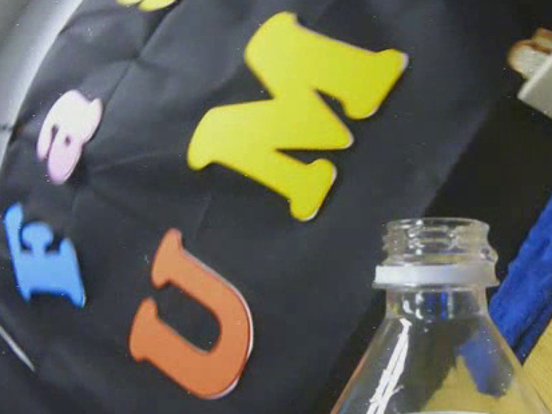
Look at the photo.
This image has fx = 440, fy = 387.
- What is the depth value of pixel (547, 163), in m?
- 0.534 m
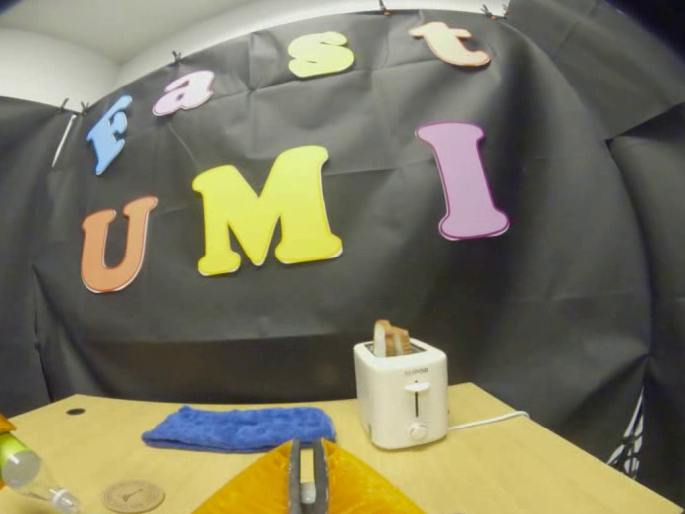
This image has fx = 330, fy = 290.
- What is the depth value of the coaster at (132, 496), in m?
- 0.226 m
